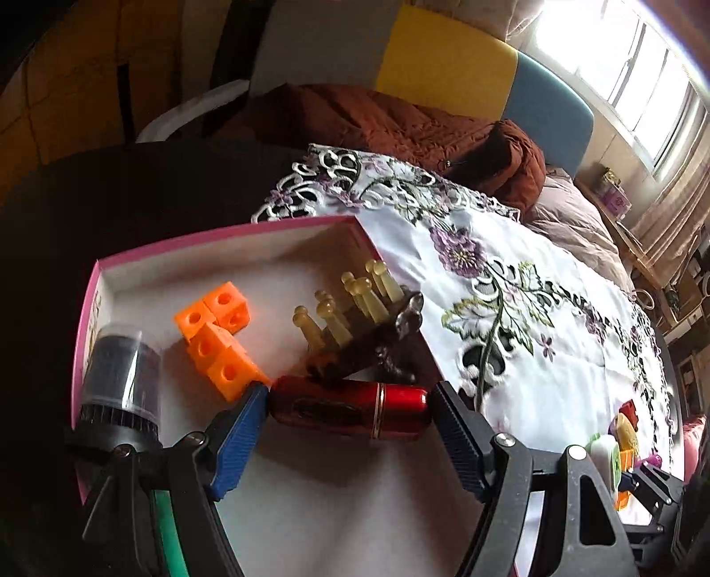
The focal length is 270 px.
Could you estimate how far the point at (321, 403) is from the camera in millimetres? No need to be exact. About 106 mm.
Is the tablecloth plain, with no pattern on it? No, the tablecloth has flowers and leaves on it.
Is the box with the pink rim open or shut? The box with the pink rim is open at the top.
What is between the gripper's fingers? A shiny red cylinder
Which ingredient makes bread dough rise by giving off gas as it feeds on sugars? Yeast
